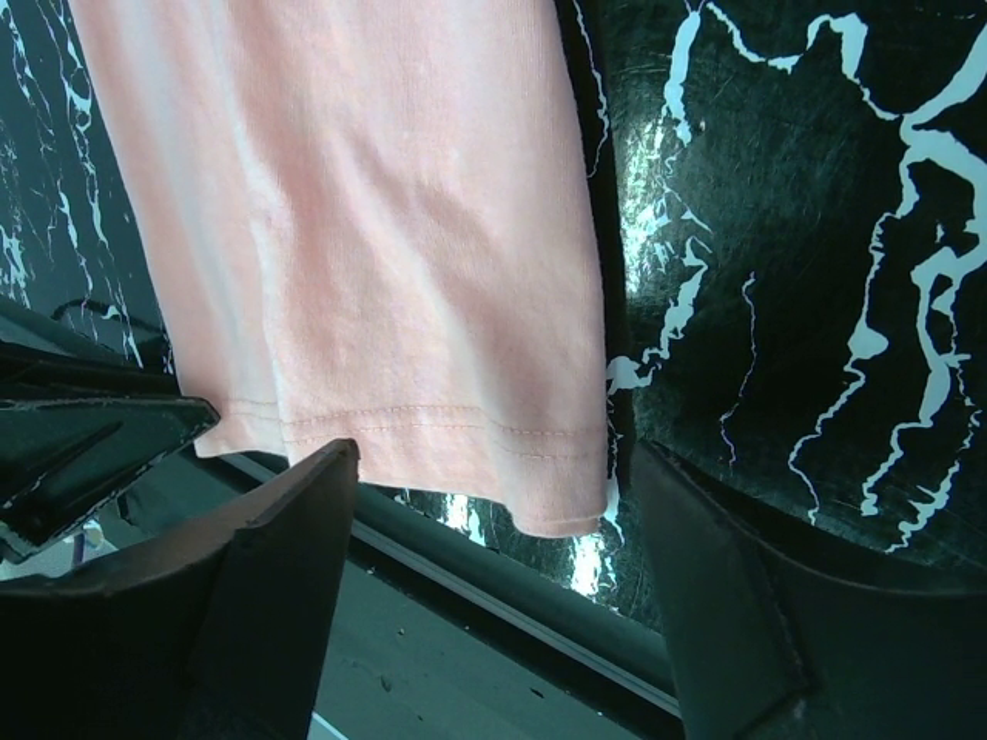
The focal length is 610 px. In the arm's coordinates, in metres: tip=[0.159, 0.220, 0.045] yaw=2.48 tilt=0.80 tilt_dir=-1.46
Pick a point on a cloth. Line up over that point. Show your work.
Cloth: pixel (355, 176)
Spot straight below the gripper: (526, 434)
Offset right in the image ≈ -0.067 m
Offset up in the image ≈ 0.066 m
Image right, in the arm's axes = (cos(yaw), sin(yaw)) = (cos(2.48), sin(2.48)) = (-0.789, 0.614)
Image up, in the arm's axes = (-sin(yaw), cos(yaw)) = (-0.614, -0.789)
Move = offset right * image right + offset up * image up = -0.067 * (-0.789, 0.614) + 0.066 * (-0.614, -0.789) = (0.012, -0.093) m
Goal = tip + move = (0.159, 0.220) + (0.012, -0.093) = (0.171, 0.127) m
Length of the move = sqrt(0.012^2 + (-0.093)^2) = 0.094 m
Lined up to begin with (within 0.02 m)? 0.094 >= 0.02, so no
